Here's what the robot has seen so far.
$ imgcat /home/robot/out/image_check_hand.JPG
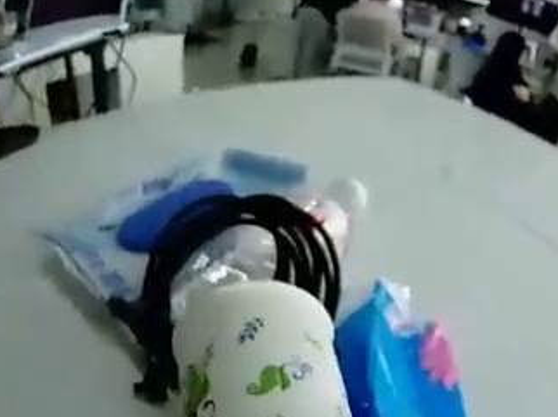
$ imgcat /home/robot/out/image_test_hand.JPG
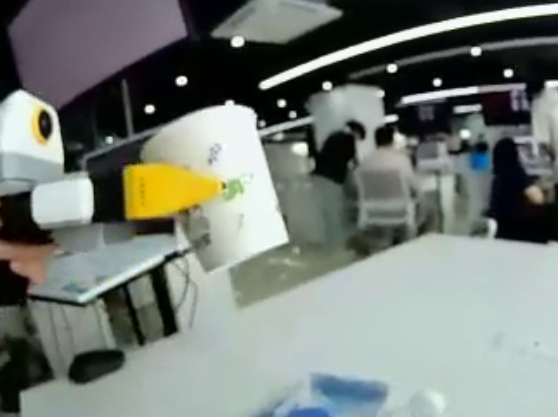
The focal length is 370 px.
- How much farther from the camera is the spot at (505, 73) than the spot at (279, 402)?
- 420 centimetres
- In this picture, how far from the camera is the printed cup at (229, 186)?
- 19 centimetres
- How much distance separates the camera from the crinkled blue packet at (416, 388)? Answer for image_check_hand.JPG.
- 15 centimetres
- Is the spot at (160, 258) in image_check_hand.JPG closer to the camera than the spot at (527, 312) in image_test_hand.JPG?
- yes
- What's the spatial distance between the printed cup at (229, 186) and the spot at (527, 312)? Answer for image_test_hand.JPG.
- 54 centimetres
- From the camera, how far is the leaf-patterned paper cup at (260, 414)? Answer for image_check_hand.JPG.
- 9 centimetres
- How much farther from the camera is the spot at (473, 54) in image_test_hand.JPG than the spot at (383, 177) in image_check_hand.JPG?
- 411 centimetres
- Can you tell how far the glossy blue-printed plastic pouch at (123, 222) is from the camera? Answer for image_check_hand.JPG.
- 27 centimetres
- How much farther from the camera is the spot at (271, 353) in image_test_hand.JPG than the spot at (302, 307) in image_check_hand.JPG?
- 37 centimetres
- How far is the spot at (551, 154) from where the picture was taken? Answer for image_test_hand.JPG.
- 197 centimetres
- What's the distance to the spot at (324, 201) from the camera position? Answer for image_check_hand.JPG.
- 23 centimetres
